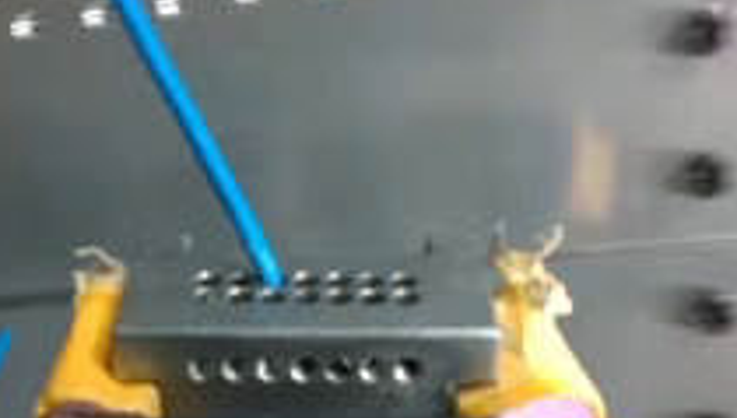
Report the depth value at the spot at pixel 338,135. It's about 266 millimeters away.
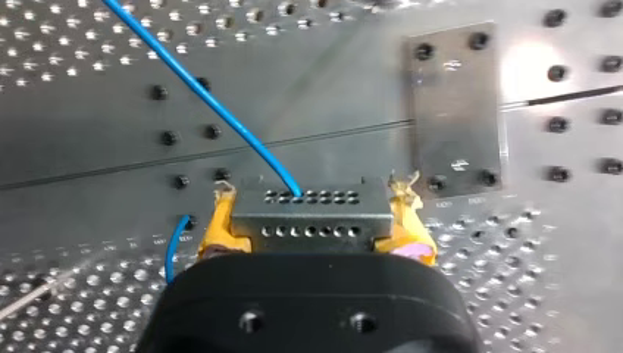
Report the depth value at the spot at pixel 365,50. It's about 285 millimeters away.
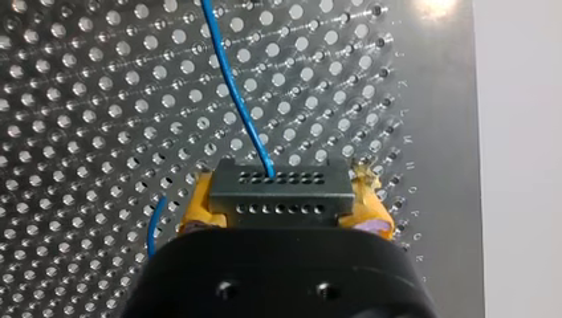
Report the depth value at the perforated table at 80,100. It's about 311 millimeters away.
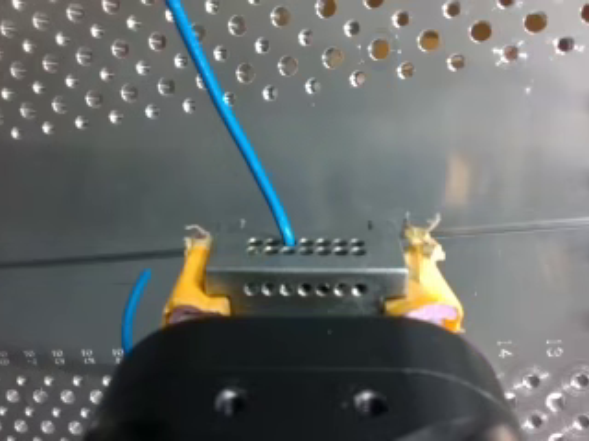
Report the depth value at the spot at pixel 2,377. It's about 339 millimeters away.
